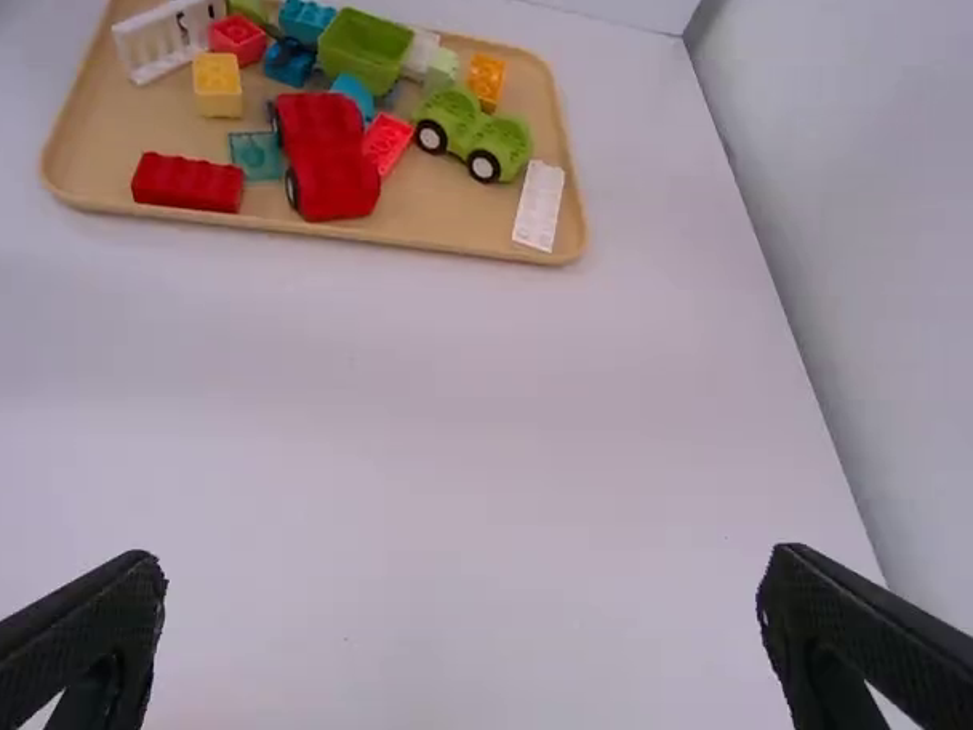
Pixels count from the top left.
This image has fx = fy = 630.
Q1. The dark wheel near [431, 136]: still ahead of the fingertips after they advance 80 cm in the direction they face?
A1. No.

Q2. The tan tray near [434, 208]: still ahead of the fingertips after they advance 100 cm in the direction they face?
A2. No.

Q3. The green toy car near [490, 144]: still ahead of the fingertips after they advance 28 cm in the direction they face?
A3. Yes.

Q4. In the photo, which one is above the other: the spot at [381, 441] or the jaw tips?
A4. The spot at [381, 441].

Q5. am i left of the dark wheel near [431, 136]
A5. No.

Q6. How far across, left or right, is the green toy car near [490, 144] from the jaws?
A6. 1.9 cm to the right.

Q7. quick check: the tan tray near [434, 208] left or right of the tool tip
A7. Left.

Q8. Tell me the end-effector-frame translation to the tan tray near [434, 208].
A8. 2.4 cm to the left, 3.6 cm down and 40.1 cm forward.

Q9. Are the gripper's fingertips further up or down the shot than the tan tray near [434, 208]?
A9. Down.

